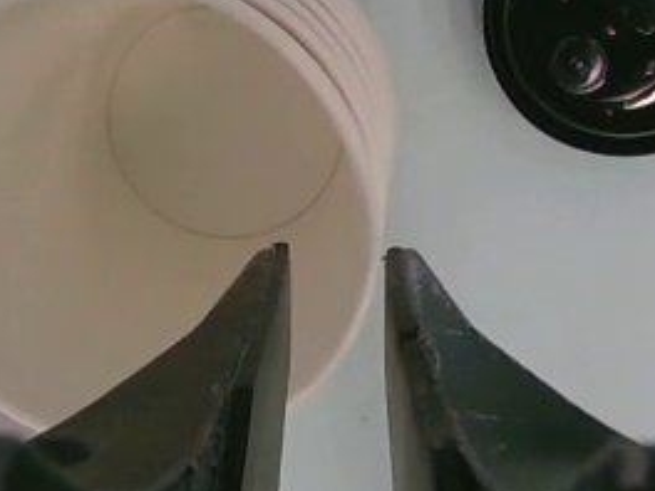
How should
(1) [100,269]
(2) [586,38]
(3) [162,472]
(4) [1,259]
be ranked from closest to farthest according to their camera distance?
(3) [162,472], (4) [1,259], (1) [100,269], (2) [586,38]

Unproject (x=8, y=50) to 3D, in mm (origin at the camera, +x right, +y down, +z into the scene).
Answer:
(-60, -37, 180)

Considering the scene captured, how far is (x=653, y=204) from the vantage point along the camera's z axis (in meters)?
0.33

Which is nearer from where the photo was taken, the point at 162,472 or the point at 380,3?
the point at 162,472

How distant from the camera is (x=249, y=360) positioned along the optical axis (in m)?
0.10

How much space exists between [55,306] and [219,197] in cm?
6.3

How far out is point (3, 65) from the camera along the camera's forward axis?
183 millimetres

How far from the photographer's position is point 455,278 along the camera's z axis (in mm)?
347

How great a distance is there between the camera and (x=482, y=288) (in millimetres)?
347

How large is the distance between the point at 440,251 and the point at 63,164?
0.16 meters

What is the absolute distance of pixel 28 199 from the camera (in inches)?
8.27

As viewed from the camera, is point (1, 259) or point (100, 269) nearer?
point (1, 259)

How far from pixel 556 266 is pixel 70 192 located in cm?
18.3

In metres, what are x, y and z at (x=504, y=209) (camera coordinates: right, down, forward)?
(0.062, -0.013, 0.339)

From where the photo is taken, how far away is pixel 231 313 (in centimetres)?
11.5

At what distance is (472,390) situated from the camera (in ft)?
0.30

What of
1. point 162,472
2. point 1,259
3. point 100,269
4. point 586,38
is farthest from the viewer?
point 586,38

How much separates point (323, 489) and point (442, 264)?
99 millimetres

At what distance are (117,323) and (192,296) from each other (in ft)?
0.08

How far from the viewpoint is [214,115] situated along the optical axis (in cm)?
25.2

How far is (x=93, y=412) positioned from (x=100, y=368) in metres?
0.12

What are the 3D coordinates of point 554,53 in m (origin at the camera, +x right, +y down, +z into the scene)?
(0.075, -0.064, 0.314)

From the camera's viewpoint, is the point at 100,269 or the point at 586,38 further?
the point at 586,38
